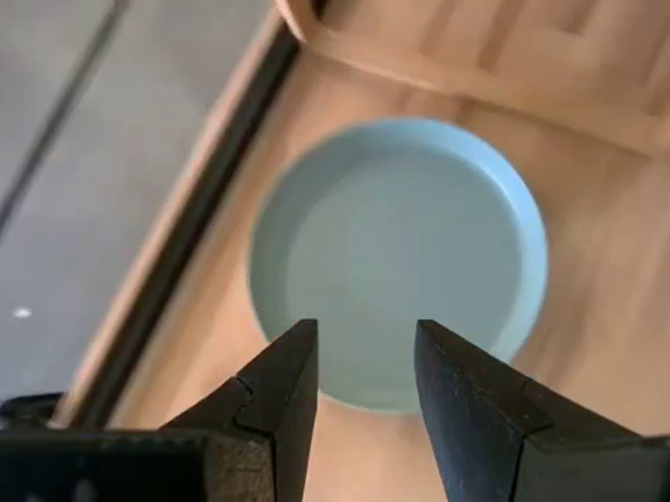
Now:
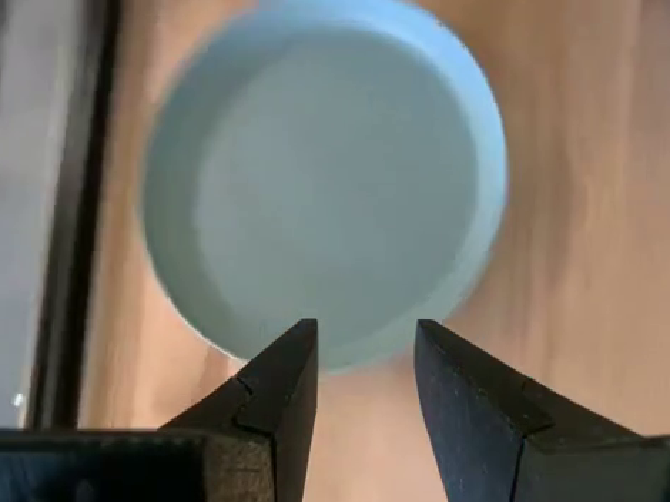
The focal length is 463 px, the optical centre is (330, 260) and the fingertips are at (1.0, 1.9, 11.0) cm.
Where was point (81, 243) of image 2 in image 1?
[187, 249]
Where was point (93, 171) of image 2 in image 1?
[215, 200]
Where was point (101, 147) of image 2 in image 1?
[229, 181]
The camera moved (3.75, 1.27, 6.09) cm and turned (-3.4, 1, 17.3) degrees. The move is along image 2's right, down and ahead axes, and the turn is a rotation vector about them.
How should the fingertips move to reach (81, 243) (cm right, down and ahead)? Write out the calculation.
Match in image 1: (187, 249)
Lens distortion: small
With the camera's turn undone = (187, 249) rotated by (3.4, -1, -17.3) degrees = (177, 266)
Parallax in x = 177 − 81 = 96 px
Pixels from centre = 177 − 330 = -153 px
Depth = (focal length × move right − pixels from centre × move ahead) / parallax = (463 × 3.75 − (-153) × 6.09) / 96 = (1736.25 − (-931.77)) / 96 = 2668.02 / 96 = 27.8 cm
Right of the camera ≈ -15.1 cm
Down from the camera ≈ -1.0 cm
Offset = (right, down, depth) − fingertips = (-15.1, -1.0, 27.8) − (1.0, 1.9, 11.0) = (-16.1, -2.9, 16.8) cm
Between the fingers? no
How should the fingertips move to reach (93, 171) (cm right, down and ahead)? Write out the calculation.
Match in image 1: (215, 200)
Lens distortion: small
With the camera's turn undone = (215, 200) rotated by (3.4, -1, -17.3) degrees = (189, 211)
Parallax in x = 189 − 93 = 96 px
Pixels from centre = 189 − 330 = -141 px
Depth = (focal length × move right − pixels from centre × move ahead) / parallax = (463 × 3.75 − (-141) × 6.09) / 96 = (1736.25 − (-858.69)) / 96 = 2594.94 / 96 = 27.0 cm
Right of the camera = (x − centre x) × depth / focal length = (93 − 330) × 27.0 / 463 = -13.8 cm
Down from the camera = (y − centre y) × depth / focal length = (171 − 260) × 27.0 / 463 = -5.2 cm
Offset = (right, down, depth) − fingertips = (-13.8, -5.2, 27.0) − (1.0, 1.9, 11.0) = (-14.8, -7.1, 16.0) cm
Between the fingers? no
